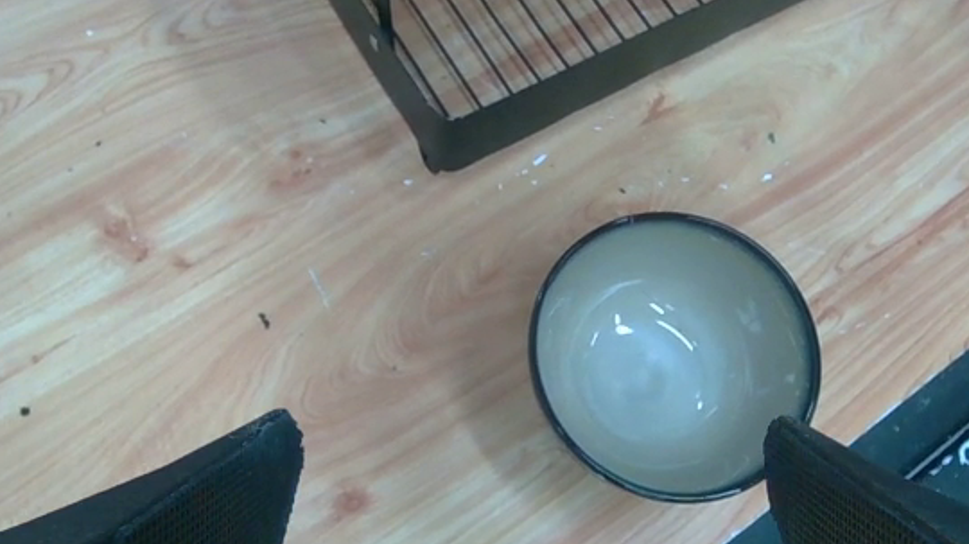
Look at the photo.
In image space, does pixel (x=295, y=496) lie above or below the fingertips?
Below.
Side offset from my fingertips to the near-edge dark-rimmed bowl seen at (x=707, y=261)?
75 millimeters to the right.
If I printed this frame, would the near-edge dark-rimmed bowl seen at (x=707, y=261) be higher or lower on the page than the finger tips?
Higher.
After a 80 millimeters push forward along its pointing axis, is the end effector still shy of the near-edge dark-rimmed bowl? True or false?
True.
